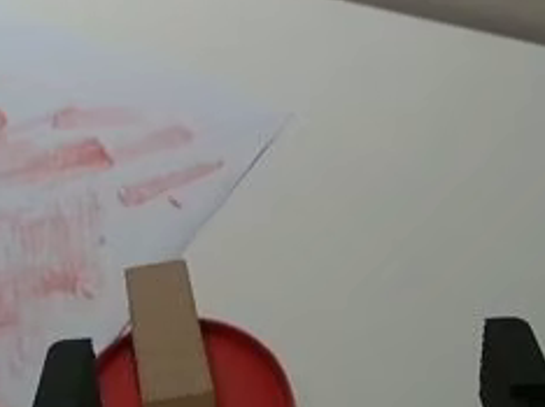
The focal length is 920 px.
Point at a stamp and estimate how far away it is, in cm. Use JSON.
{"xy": [173, 363], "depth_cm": 24.3}
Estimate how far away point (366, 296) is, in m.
0.310
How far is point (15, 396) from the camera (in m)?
0.276
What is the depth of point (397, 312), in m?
0.305
